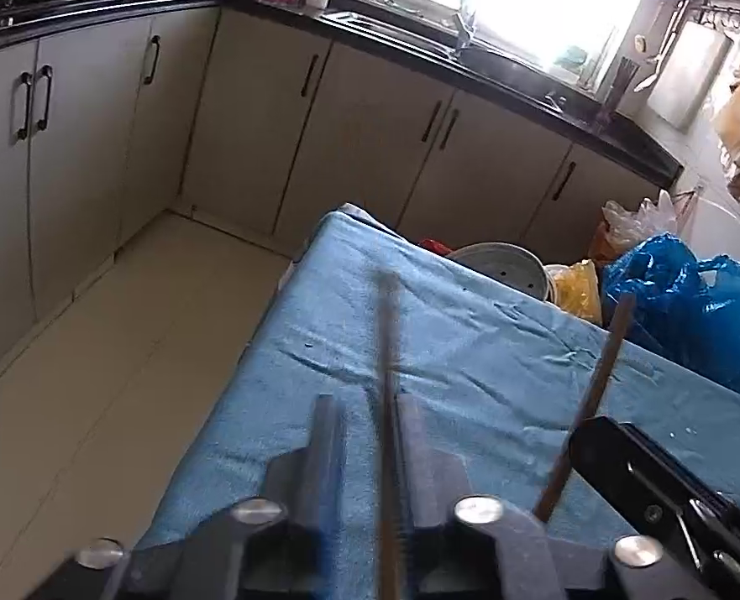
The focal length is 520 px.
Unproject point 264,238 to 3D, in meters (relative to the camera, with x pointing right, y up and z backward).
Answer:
(-0.351, 0.202, -1.681)

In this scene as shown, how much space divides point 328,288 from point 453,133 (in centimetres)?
106.9

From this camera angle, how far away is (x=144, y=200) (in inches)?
55.23

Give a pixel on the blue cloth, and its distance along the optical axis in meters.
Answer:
(458,337), 0.466 meters

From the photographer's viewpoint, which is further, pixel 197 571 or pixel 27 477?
pixel 27 477

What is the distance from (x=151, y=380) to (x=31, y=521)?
1.495ft

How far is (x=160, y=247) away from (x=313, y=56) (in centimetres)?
73.5

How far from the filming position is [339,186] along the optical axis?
152.8 cm

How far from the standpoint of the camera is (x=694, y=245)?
3.672 feet

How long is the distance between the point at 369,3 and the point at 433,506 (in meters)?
1.940

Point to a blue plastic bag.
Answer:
[693, 304]

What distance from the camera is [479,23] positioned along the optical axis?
1.715m

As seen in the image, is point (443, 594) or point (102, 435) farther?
point (102, 435)

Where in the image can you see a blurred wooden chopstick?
[388, 354]

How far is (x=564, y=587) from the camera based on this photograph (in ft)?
0.196

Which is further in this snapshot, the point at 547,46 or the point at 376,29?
the point at 547,46

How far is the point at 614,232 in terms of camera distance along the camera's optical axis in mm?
1217

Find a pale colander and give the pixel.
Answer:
(500,265)

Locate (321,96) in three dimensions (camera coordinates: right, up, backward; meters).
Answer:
(-0.139, 0.576, -1.384)

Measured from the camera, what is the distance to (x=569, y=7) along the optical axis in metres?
1.599

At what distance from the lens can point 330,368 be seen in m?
0.375
